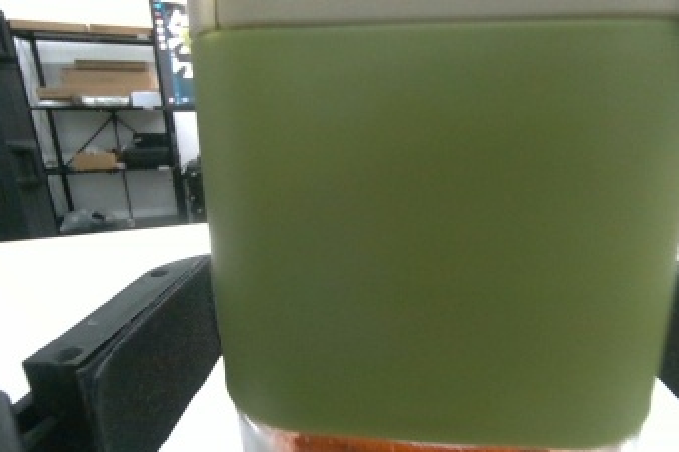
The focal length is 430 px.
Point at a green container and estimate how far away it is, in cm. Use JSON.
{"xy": [451, 162], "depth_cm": 4.2}
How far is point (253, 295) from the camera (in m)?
0.050
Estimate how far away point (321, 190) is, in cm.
4.4
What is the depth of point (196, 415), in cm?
16.7
